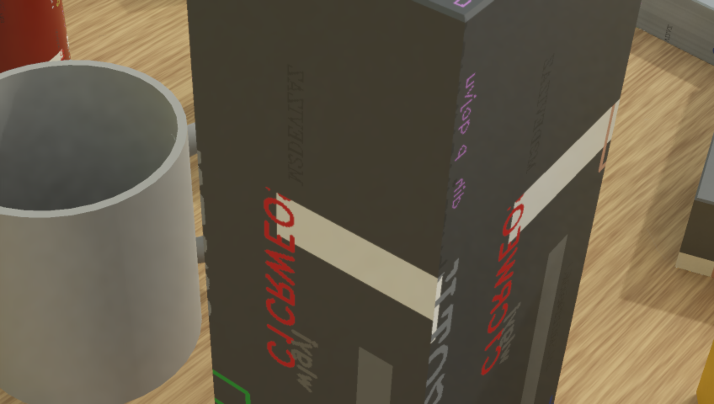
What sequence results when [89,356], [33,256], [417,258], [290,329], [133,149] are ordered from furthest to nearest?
1. [133,149]
2. [89,356]
3. [33,256]
4. [290,329]
5. [417,258]

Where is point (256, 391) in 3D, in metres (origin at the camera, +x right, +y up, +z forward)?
(-0.026, -0.050, 0.317)

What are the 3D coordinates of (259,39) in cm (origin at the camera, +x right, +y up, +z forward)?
(-1.9, 3.2, 24.2)

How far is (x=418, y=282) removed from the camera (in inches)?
9.90

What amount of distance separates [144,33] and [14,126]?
178mm

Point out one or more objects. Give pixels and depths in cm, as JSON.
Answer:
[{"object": "mug", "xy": [103, 261], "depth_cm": 37.2}]

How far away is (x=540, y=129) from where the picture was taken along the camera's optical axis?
0.850ft

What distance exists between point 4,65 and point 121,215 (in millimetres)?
175

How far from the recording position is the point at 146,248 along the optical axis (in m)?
0.380

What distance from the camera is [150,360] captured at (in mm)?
412

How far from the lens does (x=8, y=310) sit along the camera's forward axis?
38.5 cm

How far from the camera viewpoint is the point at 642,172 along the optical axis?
0.520m

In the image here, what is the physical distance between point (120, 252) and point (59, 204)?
8.8cm

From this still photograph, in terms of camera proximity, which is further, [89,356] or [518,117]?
[89,356]

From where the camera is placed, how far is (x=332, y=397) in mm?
296

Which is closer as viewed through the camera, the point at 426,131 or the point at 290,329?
the point at 426,131

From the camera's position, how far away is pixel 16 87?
412 mm

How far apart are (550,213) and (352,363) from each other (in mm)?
59
